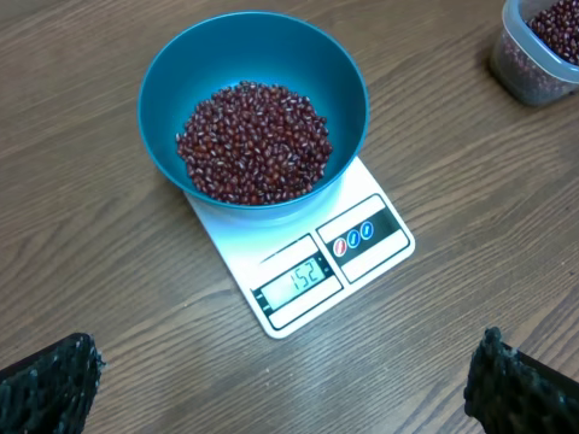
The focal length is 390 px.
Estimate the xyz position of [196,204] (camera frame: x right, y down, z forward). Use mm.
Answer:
(-81, -11, 341)

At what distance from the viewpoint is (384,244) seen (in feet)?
1.123

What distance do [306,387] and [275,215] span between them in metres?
0.142

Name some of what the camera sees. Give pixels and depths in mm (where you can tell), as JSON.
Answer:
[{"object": "flat white scale", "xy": [317, 271], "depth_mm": 331}, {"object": "clear plastic tub", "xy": [518, 74]}, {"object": "round blue bowl", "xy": [170, 72], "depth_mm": 307}]

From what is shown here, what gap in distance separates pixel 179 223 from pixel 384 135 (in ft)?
0.721

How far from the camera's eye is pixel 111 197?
36.5cm

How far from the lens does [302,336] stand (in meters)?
0.329

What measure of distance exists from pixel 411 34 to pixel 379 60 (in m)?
0.057

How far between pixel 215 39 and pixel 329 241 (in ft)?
0.632

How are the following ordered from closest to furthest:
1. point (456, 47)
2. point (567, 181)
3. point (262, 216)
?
1. point (262, 216)
2. point (567, 181)
3. point (456, 47)

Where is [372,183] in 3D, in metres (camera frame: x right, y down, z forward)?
(0.075, -0.030, 0.356)

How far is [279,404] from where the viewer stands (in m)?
0.312

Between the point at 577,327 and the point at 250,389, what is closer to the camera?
the point at 250,389

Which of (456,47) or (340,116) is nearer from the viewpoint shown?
(340,116)

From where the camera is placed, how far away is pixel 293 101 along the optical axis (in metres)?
0.349

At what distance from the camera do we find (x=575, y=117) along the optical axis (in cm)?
41.5

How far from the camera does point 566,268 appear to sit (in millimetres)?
360

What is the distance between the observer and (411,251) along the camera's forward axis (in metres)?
0.344
